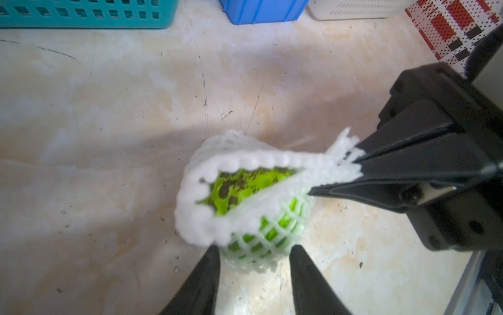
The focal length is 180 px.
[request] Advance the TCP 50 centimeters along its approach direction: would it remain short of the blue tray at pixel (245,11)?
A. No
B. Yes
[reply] A
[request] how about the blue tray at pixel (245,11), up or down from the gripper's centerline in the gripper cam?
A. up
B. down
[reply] A
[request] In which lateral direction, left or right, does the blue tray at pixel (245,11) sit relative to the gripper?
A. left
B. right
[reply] A
